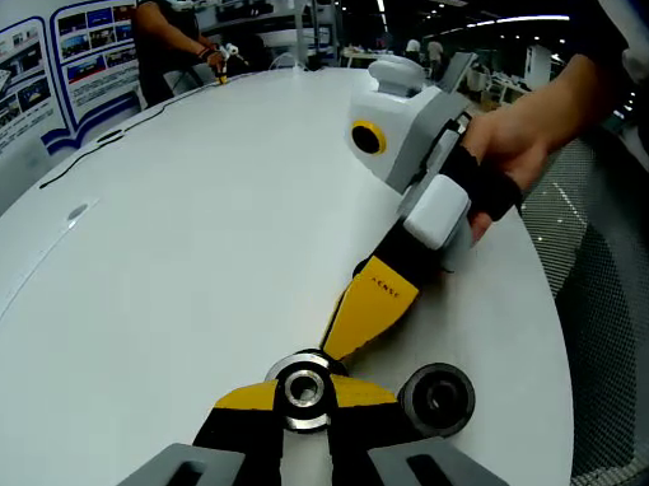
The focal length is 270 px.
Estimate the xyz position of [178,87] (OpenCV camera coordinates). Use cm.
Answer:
(-75.6, -86.2, 112.3)

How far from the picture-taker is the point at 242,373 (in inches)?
5.52

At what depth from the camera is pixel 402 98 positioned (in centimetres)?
14.6

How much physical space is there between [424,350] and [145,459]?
183 millimetres

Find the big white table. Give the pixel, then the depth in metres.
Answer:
(141,276), 0.195 metres

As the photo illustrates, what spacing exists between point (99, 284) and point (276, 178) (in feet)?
0.742

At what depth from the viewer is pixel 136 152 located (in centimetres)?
44.8

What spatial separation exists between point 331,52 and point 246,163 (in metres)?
3.924

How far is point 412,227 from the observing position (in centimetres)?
11.6

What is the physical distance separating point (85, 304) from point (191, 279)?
0.115m

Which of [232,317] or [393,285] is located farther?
[232,317]

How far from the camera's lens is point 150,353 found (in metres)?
0.144

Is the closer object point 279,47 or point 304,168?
point 304,168

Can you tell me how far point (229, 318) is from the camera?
168mm

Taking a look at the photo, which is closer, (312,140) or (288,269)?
(288,269)

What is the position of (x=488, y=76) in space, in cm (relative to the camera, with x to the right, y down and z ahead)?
(369.6, -367.8, 430.4)

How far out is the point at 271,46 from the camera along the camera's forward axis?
7.405ft

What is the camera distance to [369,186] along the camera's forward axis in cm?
29.2
